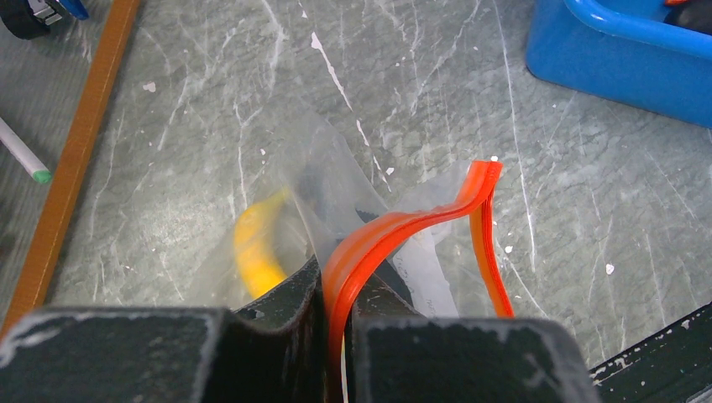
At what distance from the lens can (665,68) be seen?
1.059 ft

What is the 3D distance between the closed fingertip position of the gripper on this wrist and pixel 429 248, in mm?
222

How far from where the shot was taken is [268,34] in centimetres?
39.0

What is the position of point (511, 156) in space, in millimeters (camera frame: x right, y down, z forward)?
(165, -50, 381)

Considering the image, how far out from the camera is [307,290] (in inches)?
3.64

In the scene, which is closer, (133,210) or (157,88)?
(133,210)

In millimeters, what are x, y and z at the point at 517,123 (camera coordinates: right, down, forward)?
(175, -86, 390)

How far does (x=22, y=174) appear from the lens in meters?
0.33

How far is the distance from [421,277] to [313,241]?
111mm

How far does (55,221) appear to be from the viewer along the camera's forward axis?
0.31m

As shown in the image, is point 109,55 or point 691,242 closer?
point 109,55

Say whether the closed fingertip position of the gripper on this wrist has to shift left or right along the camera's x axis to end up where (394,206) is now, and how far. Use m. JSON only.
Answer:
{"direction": "right", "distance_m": 0.045}

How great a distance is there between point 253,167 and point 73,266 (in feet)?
0.60

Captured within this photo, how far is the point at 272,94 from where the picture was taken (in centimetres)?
37.6

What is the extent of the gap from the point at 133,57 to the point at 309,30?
185 millimetres

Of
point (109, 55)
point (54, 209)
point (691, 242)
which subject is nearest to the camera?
point (54, 209)

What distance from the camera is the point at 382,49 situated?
0.40m

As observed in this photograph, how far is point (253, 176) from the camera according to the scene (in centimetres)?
35.6

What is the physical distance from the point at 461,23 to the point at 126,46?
365 millimetres

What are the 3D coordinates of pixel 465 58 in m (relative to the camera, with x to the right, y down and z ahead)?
(0.123, -0.162, 0.402)

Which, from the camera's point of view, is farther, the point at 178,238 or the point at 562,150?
the point at 562,150

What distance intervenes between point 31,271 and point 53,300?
3.3 centimetres

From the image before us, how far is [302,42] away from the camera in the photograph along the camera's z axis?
0.39 metres

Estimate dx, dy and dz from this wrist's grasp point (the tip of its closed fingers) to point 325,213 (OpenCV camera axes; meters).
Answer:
(-0.023, -0.008, 0.205)

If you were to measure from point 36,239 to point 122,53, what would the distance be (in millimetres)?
192

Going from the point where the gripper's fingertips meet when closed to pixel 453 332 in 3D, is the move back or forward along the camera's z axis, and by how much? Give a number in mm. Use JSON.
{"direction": "back", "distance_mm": 116}

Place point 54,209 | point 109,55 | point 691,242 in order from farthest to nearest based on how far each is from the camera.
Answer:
point 691,242, point 109,55, point 54,209
